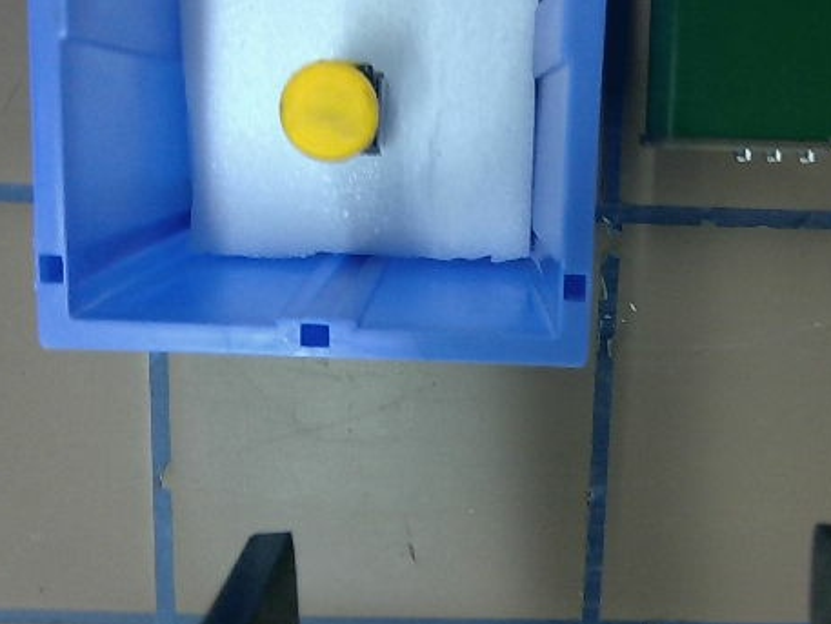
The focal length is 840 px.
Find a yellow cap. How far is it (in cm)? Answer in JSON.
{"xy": [328, 108], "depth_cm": 32.7}
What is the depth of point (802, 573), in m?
0.487
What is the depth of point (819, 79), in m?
0.365
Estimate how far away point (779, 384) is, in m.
0.467
